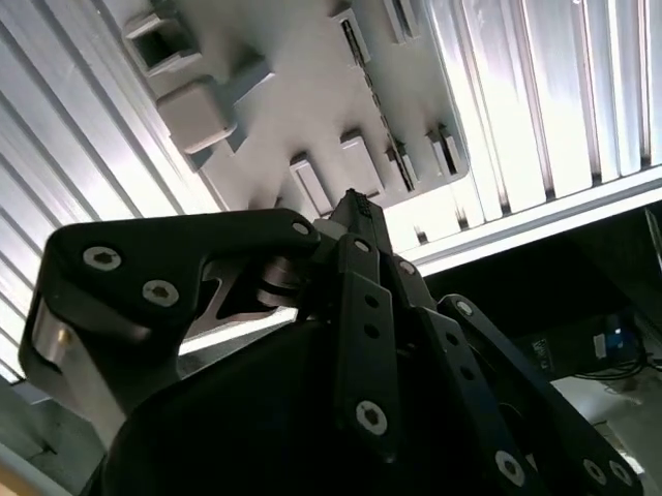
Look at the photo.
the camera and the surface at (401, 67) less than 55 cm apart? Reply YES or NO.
YES.
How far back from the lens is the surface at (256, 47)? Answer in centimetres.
I'd say 30.3 cm.
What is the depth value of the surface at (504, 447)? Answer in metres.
Estimated at 0.072 m.
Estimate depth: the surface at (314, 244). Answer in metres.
Its depth is about 0.115 m.
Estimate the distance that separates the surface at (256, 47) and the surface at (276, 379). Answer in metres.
About 0.290 m, straight-line.
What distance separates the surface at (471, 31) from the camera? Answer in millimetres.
The camera is 298 mm from the surface at (471, 31).
